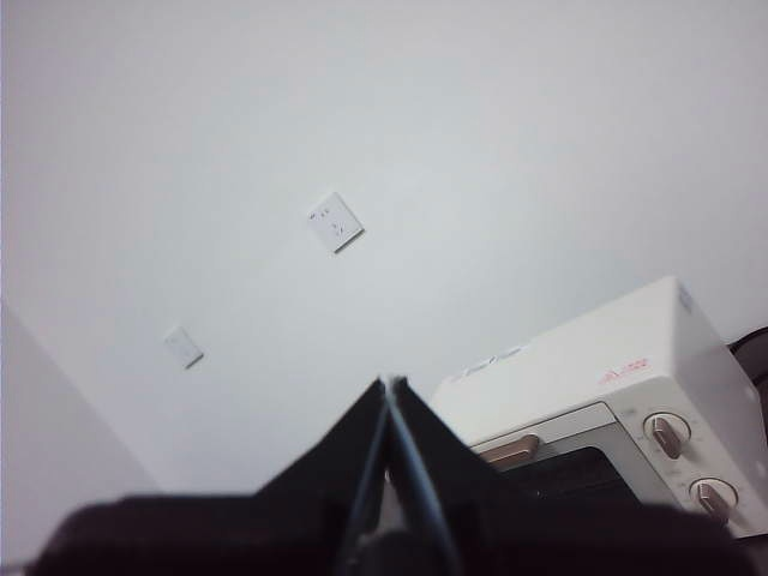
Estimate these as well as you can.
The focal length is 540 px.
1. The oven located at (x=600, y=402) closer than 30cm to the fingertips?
no
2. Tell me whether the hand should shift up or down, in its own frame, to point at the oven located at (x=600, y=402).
down
